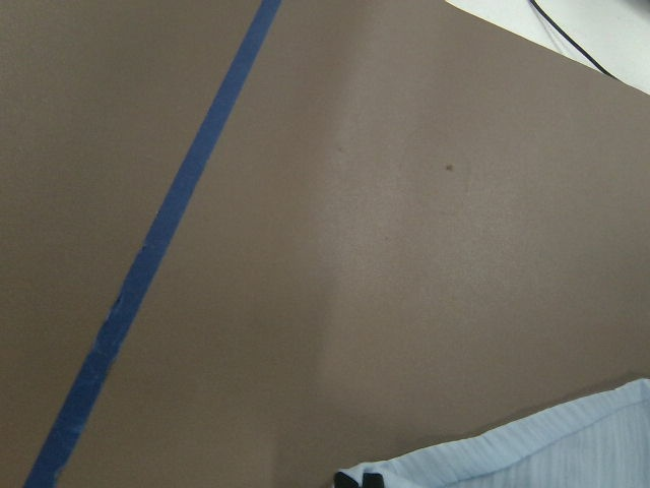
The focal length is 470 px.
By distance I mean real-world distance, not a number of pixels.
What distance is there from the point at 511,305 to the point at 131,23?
0.236 metres

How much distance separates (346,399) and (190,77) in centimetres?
16.9

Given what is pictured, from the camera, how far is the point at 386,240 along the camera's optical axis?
229 mm

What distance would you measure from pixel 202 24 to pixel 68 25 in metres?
0.064

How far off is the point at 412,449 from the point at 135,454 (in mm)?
109

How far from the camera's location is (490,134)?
10.59 inches

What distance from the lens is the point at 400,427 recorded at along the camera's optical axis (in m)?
0.200

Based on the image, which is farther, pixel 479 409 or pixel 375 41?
pixel 375 41

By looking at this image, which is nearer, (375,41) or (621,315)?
(621,315)

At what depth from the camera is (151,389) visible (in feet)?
0.595

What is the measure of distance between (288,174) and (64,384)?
12.9 cm

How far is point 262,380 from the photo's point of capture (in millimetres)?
193

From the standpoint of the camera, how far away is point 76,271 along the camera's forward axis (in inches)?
7.46

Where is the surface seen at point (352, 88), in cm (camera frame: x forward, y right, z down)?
(25.6, 1.5, -8.5)

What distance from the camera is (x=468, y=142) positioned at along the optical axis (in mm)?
263

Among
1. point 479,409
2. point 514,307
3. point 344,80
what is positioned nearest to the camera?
point 479,409

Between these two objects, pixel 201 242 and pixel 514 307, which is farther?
pixel 514 307

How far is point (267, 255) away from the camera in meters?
0.212

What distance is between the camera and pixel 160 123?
0.725 feet

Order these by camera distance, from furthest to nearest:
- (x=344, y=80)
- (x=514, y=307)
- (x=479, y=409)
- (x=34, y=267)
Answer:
1. (x=344, y=80)
2. (x=514, y=307)
3. (x=479, y=409)
4. (x=34, y=267)

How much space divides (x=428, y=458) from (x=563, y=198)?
0.162m

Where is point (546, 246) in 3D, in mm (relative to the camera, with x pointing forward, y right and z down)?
(252, 118, 0)

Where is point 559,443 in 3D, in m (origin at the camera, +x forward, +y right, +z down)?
(0.215, 0.106, 0.090)
